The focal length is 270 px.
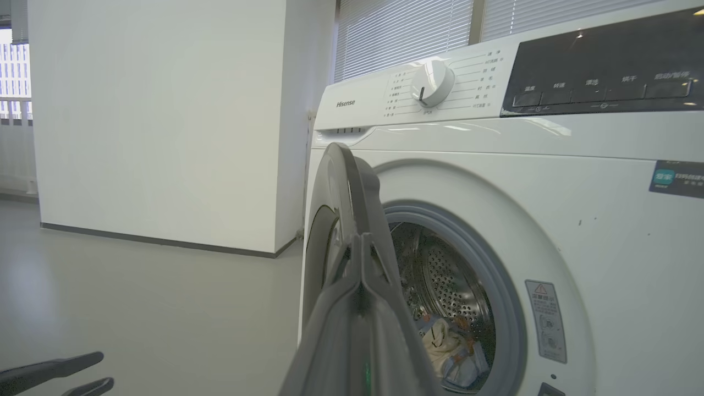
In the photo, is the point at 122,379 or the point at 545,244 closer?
the point at 545,244

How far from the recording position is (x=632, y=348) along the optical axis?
0.648ft

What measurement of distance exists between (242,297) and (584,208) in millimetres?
1347

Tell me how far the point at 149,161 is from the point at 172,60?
0.601 meters

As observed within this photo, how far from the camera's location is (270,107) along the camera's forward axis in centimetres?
149.4

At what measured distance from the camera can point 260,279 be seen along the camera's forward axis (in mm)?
1474

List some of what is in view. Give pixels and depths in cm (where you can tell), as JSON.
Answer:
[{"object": "steel drum", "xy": [451, 264]}, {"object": "white knob", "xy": [431, 82], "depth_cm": 33.6}, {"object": "big white wall", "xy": [165, 109], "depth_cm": 152.8}]

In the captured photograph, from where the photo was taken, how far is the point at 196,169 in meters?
1.591

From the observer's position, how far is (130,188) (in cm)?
162.0

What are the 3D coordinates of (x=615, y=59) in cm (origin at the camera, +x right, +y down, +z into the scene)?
(22.8, -11.9, 22.0)

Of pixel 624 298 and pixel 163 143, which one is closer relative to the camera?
pixel 624 298

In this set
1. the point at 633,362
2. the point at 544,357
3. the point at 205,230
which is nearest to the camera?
the point at 633,362

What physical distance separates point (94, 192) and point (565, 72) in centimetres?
225.9

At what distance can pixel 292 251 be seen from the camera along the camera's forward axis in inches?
76.84

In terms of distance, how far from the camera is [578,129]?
0.232 metres

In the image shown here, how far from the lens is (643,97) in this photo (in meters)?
0.205

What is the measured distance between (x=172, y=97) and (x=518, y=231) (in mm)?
1818

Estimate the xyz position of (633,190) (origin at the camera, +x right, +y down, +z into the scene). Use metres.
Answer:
(0.223, -0.005, 0.202)
